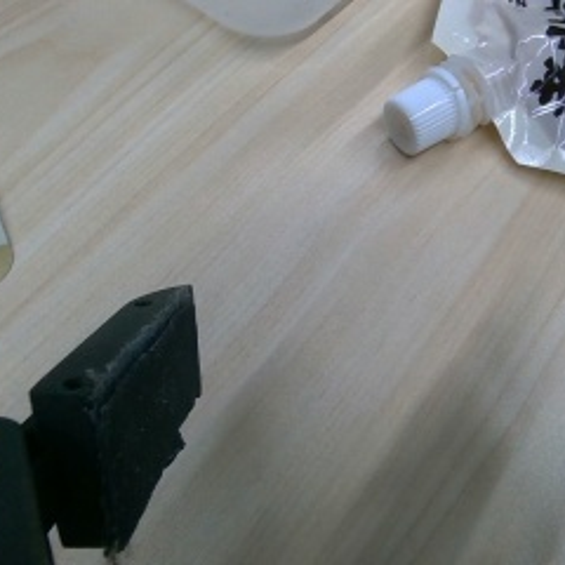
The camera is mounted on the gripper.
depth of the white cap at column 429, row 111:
0.141 meters
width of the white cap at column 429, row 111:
0.023 meters
